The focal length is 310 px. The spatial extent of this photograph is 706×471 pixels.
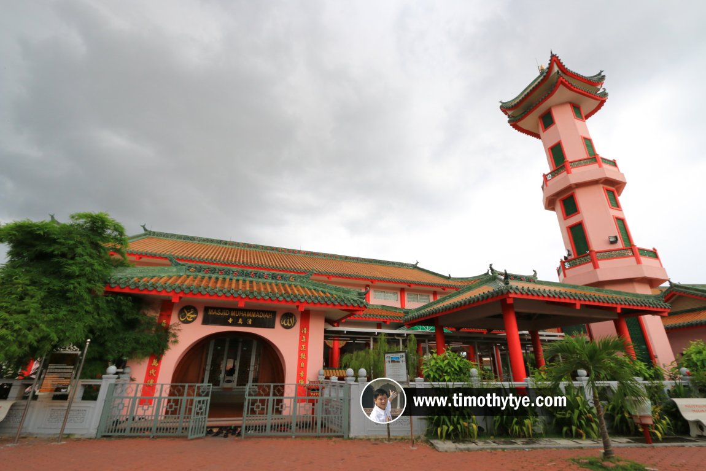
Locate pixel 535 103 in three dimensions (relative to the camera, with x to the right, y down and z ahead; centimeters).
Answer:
(1296, -937, 2225)

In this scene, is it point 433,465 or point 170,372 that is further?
point 170,372

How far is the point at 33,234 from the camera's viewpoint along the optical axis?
7520mm

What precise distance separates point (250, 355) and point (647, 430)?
11333mm

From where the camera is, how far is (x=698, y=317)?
1587cm

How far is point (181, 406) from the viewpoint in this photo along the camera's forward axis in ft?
24.6

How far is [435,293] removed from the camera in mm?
22875

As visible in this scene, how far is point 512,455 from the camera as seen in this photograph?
6629 mm

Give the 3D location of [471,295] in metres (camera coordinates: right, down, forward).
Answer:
(4.34, 2.21, 11.51)

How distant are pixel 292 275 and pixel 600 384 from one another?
10.1m

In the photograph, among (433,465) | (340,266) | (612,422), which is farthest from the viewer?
(340,266)

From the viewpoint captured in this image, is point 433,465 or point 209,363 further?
point 209,363

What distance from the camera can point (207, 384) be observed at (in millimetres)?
7668

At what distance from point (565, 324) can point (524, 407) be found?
7376 mm

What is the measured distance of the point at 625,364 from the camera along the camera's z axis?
7027 millimetres

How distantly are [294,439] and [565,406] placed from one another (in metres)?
7.10

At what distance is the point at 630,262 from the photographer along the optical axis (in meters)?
16.5

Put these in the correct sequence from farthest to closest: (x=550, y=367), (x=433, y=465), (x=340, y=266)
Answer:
(x=340, y=266) > (x=550, y=367) > (x=433, y=465)

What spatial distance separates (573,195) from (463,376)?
644 inches

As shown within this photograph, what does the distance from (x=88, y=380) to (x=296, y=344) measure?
17.0ft

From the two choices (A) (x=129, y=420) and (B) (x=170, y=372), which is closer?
(A) (x=129, y=420)

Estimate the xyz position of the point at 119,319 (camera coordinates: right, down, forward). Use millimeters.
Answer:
(-6357, 2272, 8531)

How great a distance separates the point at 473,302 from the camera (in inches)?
410
